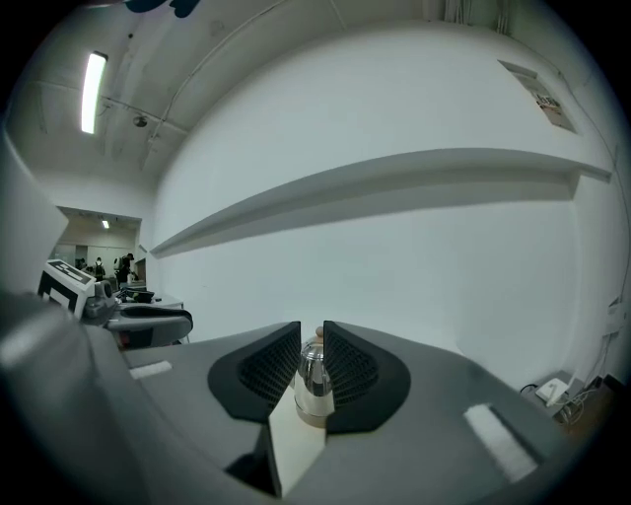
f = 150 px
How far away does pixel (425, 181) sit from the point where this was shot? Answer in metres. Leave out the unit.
0.493

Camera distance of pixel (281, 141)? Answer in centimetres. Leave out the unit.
58.9

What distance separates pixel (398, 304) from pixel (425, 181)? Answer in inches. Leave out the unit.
19.8

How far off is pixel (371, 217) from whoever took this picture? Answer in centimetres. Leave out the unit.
58.1

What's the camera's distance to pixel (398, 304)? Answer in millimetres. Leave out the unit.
514

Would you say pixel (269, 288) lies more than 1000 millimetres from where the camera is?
no

